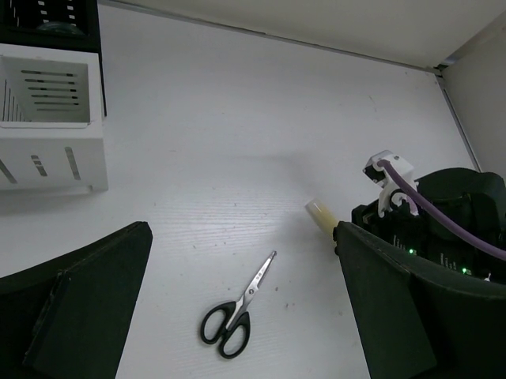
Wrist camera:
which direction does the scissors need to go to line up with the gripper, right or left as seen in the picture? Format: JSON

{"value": "right"}

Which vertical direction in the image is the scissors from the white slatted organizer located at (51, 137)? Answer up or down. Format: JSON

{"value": "down"}

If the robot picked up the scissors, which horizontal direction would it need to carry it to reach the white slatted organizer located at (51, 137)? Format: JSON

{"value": "left"}

